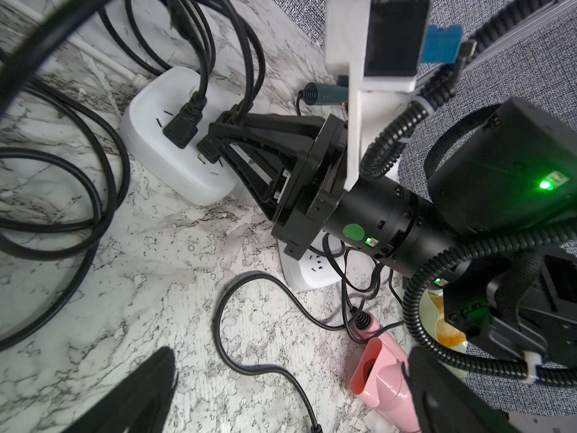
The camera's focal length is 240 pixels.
Operator: Is the pink blow dryer near <377, 384> found to the left or right of the white socket block near <203, 181> in this wrist-cam image?
Robot: right
Operator: The pink blow dryer near <377, 384> stays put; if you carried the plug near <179, 130> there, would you move it right or left across the image?
Robot: right
Operator: To reach where the pink blow dryer near <377, 384> sits, must the white socket block near <203, 181> move closer to the camera or farther from the camera?
Robot: farther
Operator: is the pink blow dryer near <377, 384> closer to the camera than the plug near <179, 130> or farther? one word please
Robot: farther
Operator: in the photo, does the white socket block near <203, 181> have to go down or up to get to the pink blow dryer near <377, 384>?
Robot: down
Operator: The pink blow dryer near <377, 384> stays where it is. Does the plug near <179, 130> need to move up or down in the image to get there?
Robot: down
